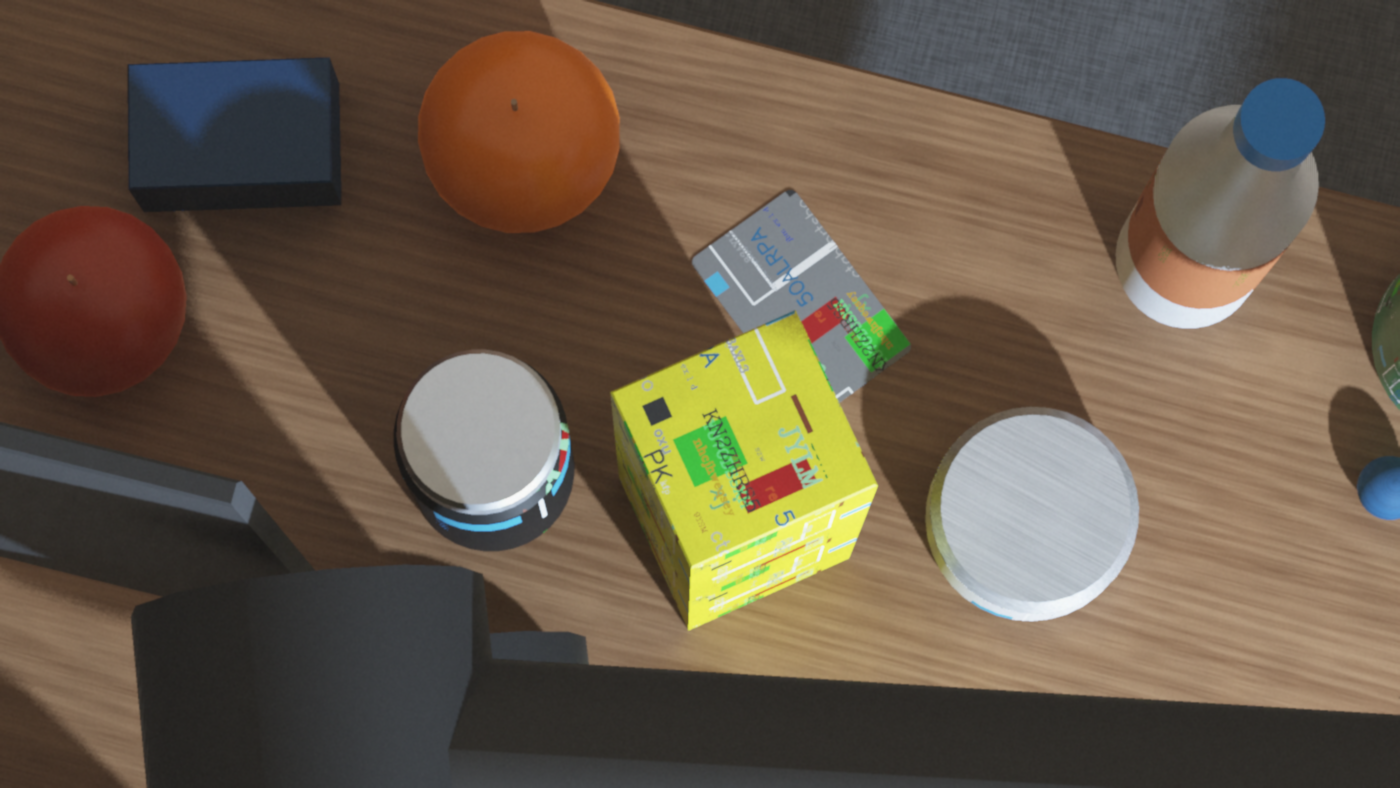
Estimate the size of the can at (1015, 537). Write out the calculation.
Actual size: about 8.7 cm
Opposite edges: (973, 602), (1091, 425)
Apparent size = sqrt((1091 - 973)^2 + (602 - 425)^2) = 213 px
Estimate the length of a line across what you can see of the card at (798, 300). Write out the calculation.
Actual size: about 8.6 cm
Opposite edges: (741, 224), (862, 385)
Apparent size = sqrt((862 - 741)^2 + (385 - 224)^2) = 201 px
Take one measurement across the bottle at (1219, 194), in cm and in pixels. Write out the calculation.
Actual size: about 5.8 cm
Opposite edges: (1165, 152), (1286, 247)
Apparent size = sqrt((1286 - 1165)^2 + (247 - 152)^2) = 154 px
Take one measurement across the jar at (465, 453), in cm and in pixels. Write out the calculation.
Actual size: about 6.6 cm
Opposite edges: (398, 466), (568, 435)
Apparent size = sqrt((568 - 398)^2 + (466 - 435)^2) = 173 px
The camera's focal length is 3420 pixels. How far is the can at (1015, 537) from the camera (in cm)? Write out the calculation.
Distance from the camera = focal length * actual size / apparent size = 3420 * 8.7 / 213 = 139.7 cm
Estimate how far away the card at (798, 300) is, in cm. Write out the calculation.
Distance from the camera = focal length * actual size / apparent size = 3420 * 8.6 / 201 = 146.3 cm
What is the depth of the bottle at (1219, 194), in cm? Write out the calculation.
Distance from the camera = focal length * actual size / apparent size = 3420 * 5.8 / 154 = 128.8 cm
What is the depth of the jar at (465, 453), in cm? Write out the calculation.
Distance from the camera = focal length * actual size / apparent size = 3420 * 6.6 / 173 = 130.5 cm
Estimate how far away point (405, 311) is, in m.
1.436
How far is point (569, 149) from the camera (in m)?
1.377
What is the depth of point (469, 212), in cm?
139.6
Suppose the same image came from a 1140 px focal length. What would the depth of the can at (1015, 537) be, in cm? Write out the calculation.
Distance from the camera = focal length * actual size / apparent size = 1140 * 8.7 / 213 = 46.6 cm
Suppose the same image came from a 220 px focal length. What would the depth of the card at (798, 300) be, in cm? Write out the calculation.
Distance from the camera = focal length * actual size / apparent size = 220 * 8.6 / 201 = 9.4 cm
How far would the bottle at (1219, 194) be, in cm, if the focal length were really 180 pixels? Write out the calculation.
Distance from the camera = focal length * actual size / apparent size = 180 * 5.8 / 154 = 6.8 cm
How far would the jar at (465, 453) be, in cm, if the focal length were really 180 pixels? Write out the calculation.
Distance from the camera = focal length * actual size / apparent size = 180 * 6.6 / 173 = 6.9 cm
